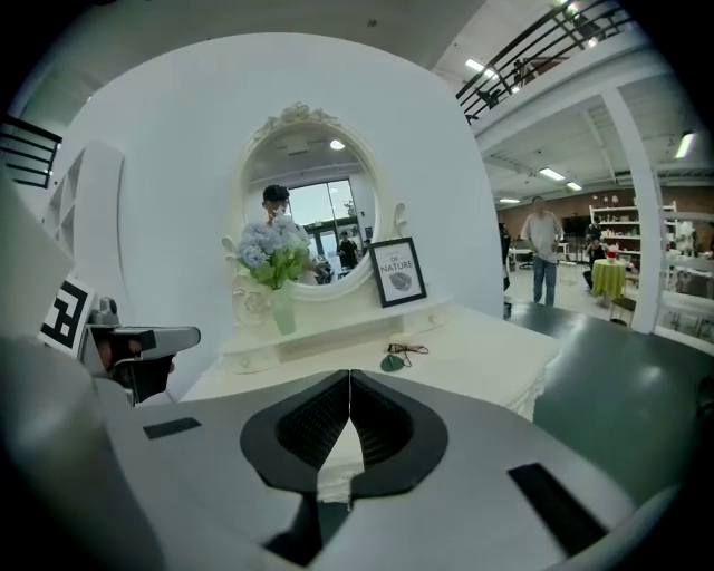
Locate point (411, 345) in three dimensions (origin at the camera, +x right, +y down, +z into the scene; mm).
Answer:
(150, 159, 434)

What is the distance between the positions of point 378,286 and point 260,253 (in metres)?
0.34

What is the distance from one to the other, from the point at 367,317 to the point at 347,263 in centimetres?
22.5

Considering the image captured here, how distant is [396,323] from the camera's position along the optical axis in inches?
21.29

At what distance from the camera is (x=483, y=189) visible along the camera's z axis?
670 millimetres

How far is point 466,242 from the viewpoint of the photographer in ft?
2.16

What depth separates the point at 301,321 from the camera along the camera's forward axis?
0.53 m

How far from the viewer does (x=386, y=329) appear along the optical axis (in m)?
0.56

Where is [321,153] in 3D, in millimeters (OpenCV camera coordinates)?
(-123, -481, 510)

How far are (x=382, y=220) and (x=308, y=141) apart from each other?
0.40 metres

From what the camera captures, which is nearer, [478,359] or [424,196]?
[478,359]

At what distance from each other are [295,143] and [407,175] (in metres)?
0.43

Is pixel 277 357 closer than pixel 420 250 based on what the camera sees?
Yes

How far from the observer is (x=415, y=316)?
0.48 meters

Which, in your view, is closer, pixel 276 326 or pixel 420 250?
pixel 276 326

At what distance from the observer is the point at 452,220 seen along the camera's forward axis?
2.043 feet

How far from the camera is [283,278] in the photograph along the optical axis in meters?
0.43
